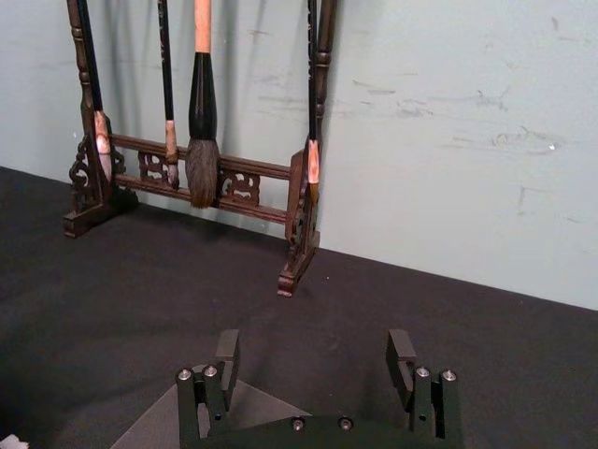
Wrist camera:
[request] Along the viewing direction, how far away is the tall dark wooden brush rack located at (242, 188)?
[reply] 14.4 inches
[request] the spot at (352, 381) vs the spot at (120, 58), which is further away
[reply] The spot at (120, 58)
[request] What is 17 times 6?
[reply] 102
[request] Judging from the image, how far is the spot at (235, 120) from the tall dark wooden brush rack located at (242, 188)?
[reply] 3.3 inches
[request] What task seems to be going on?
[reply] A robot gripper seems to be approaching a rack of hanging brushes, perhaps to take one or hang one up.
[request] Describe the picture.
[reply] An open black gripper faces a carved dark wooden rack with four hanging brushes, on a dark surface against a scuffed pale wall.
